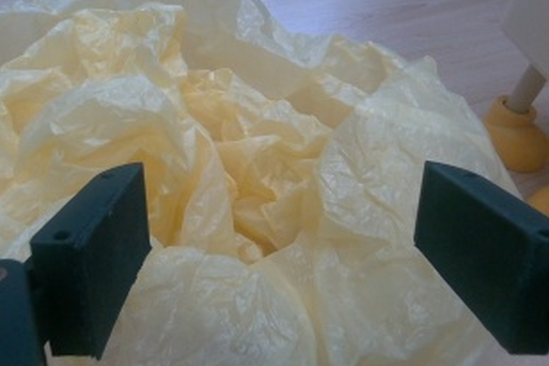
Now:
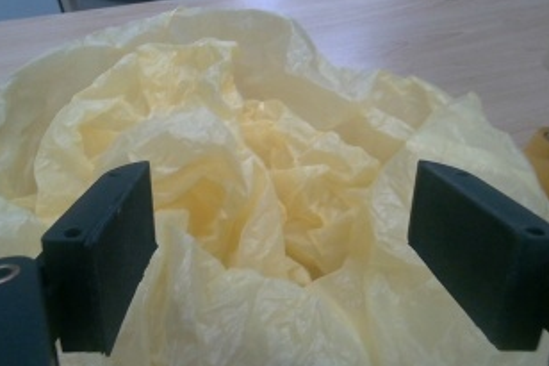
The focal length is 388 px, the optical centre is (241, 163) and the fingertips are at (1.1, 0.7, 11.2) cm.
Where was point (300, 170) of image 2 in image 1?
[249, 141]
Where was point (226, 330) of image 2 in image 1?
[158, 312]
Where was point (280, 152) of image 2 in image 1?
[231, 124]
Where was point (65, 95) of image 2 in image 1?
out of view
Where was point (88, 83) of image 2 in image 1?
[19, 52]
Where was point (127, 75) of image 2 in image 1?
[63, 44]
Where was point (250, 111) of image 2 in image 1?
[200, 82]
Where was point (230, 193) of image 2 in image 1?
[171, 167]
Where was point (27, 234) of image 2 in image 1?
out of view
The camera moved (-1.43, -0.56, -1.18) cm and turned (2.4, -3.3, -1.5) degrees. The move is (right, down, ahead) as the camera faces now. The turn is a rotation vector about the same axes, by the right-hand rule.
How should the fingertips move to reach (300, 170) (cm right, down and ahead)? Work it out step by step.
In image 1: (249, 141)
Lens distortion: small
Without the rotation = (249, 141) rotated by (-2.4, 3.3, 1.5) degrees = (272, 158)
Shift in x = 272 − 300 = -28 px
Pixels from centre = 272 − 241 = 31 px
Depth = (focal length × move right − pixels from centre × move ahead) ÷ shift = (388 × (-1.43) − 31 × (-1.18)) ÷ (-28) = (-554.84 − (-36.58)) ÷ (-28) = -518.26 ÷ (-28) = 18.5 cm
Right of the camera = (x − centre x) × depth ÷ focal length = (300 − 241) × 18.5 ÷ 388 = 2.8 cm
Down from the camera = (y − centre y) × depth ÷ focal length = (170 − 163) × 18.5 ÷ 388 = 0.3 cm
From the fingertips = (right, down, depth) − fingertips = (2.8, 0.3, 18.5) − (1.1, 0.7, 11.2) = (1.7, -0.4, 7.3) cm
Is that point where the fingertips would close? no
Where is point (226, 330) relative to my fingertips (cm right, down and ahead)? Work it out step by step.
In image 1: (158, 312)
Lens distortion: small
Without the rotation = (158, 312) rotated by (-2.4, 3.3, 1.5) degrees = (176, 327)
Shift in x = 176 − 226 = -50 px
Pixels from centre = 176 − 241 = -65 px
Depth = (focal length × move right − pixels from centre × move ahead) ÷ shift = (388 × (-1.43) − (-65) × (-1.18)) ÷ (-50) = (-554.84 − 76.7) ÷ (-50) = -631.54 ÷ (-50) = 12.6 cm
Right of the camera = (x − centre x) × depth ÷ focal length = (226 − 241) × 12.6 ÷ 388 = -0.5 cm
Down from the camera = (y − centre y) × depth ÷ focal length = (330 − 163) × 12.6 ÷ 388 = 5.4 cm
From the fingertips = (right, down, depth) − fingertips = (-0.5, 5.4, 12.6) − (1.1, 0.7, 11.2) = (-1.6, 4.7, 1.4) cm
Is that point where the fingertips would close? no
